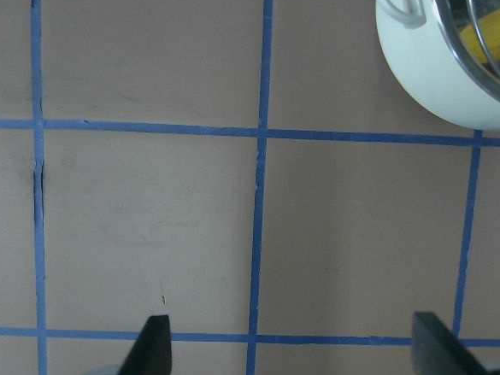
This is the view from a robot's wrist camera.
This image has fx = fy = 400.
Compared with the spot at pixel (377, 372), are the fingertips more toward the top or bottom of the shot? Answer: top
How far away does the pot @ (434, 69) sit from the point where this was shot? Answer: 0.333 m
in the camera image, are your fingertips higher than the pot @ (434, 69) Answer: no
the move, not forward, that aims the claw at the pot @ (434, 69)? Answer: 0.137 m right, 0.132 m up
